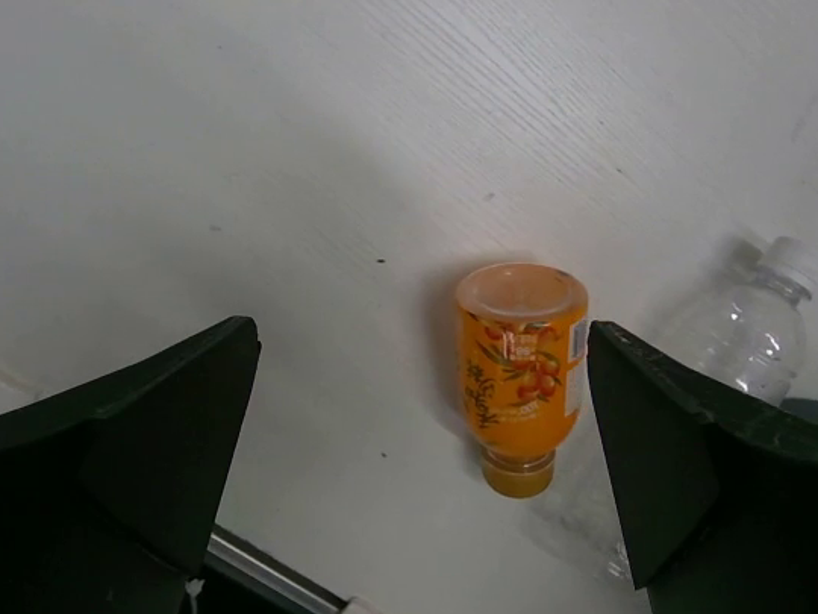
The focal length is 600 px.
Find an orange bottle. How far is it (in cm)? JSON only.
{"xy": [520, 310], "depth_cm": 26.3}
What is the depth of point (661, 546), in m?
0.098
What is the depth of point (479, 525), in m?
0.354
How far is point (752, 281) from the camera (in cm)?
32.4
